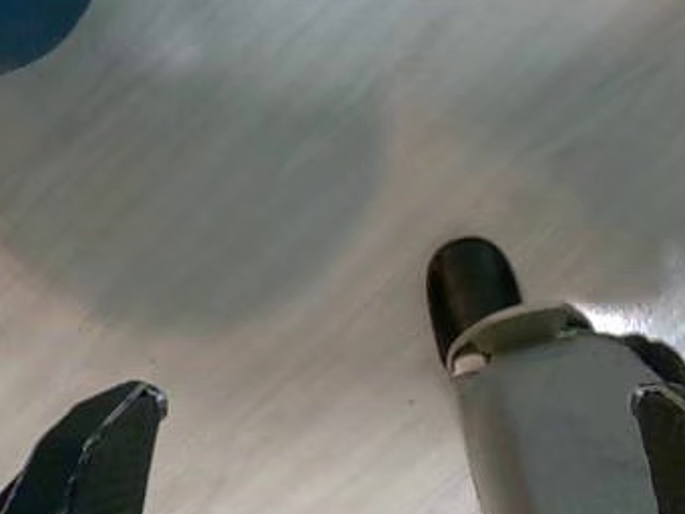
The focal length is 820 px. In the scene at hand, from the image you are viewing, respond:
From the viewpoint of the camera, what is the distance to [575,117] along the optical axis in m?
0.586

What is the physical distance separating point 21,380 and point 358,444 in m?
0.274

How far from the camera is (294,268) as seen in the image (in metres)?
0.617

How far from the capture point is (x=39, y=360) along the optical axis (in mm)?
651

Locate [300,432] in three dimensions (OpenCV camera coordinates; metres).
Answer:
(-0.033, 0.138, 0.640)

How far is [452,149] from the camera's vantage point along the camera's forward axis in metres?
0.596

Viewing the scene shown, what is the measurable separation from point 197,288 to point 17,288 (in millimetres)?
145

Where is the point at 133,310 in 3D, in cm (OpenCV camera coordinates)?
(-16.3, 4.2, 64.0)

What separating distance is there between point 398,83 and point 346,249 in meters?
0.126

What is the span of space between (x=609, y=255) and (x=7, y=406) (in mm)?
483

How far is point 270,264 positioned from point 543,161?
0.213m

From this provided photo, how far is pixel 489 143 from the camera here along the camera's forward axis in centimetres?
59.3

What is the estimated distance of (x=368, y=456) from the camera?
0.636 metres

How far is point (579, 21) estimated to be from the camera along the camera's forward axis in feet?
1.893

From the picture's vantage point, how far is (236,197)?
618 millimetres

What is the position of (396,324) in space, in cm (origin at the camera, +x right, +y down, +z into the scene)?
(4.0, 5.1, 61.6)

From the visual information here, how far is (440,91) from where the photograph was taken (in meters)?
0.592

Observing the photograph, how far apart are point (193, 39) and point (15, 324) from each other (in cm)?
26.4
